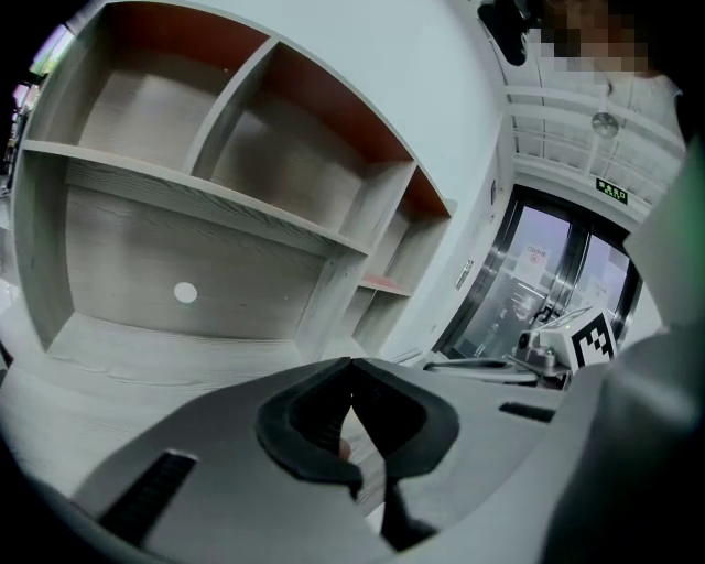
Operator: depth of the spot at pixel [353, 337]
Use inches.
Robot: Around 26.1 in.
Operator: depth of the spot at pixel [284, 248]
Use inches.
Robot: Around 14.0 in.
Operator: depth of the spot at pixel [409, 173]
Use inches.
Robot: Around 11.4 in.
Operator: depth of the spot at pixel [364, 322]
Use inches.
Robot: Around 25.2 in.
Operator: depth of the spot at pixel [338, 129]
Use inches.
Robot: Around 10.9 in.
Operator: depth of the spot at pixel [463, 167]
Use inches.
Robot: Around 23.9 in.
